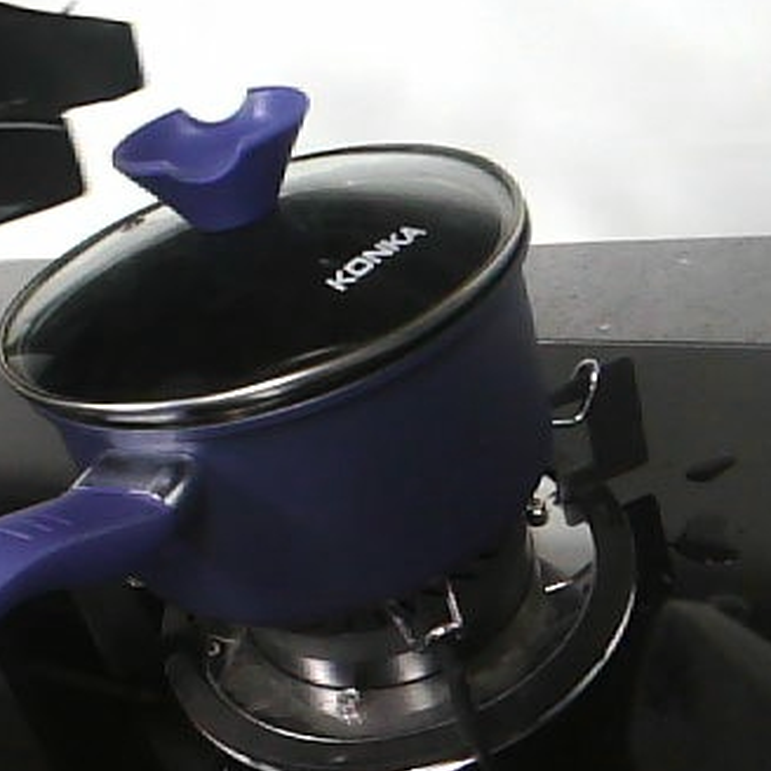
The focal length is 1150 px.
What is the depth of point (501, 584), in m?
0.379
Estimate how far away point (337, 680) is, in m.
0.391
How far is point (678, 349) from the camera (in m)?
0.505
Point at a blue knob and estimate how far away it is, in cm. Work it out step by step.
Position in the image: (219, 172)
Edges: (208, 124), (237, 225)
Size in pixels = √((237 - 208)² + (225 - 124)²) = 105 px
Real size ≈ 3.3 cm
Distance from the camera = focal length × real size / size in pixels = 1150 × 3.3 / 105 = 36.1 cm
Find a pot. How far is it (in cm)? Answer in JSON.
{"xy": [287, 384], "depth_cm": 30.2}
